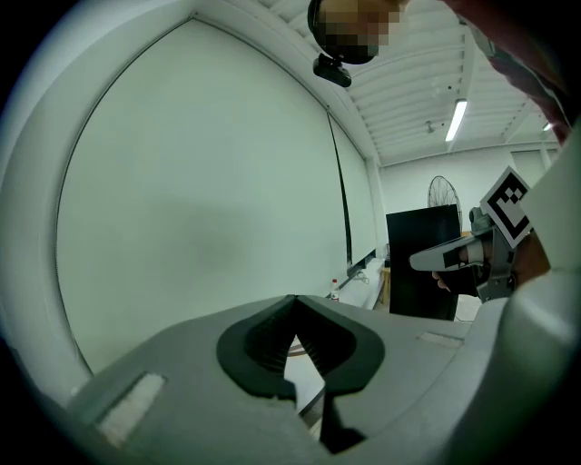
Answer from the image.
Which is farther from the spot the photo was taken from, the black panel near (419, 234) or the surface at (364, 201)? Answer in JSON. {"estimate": "surface at (364, 201)"}
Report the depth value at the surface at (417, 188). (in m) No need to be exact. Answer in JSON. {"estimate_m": 2.78}
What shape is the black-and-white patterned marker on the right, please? The marker is square.
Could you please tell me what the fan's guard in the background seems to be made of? Metal wire, it seems.
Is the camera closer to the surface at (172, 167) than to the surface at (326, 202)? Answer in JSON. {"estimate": true}
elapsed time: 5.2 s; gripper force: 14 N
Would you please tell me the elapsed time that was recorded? The elapsed time recorded was 5.2 s.
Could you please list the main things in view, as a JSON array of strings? ["gripper with black fingertips", "large pale panels", "black panel", "fan", "ceiling light", "black-and-white square marker", "second gripper-like device", "person's head, partly in view"]
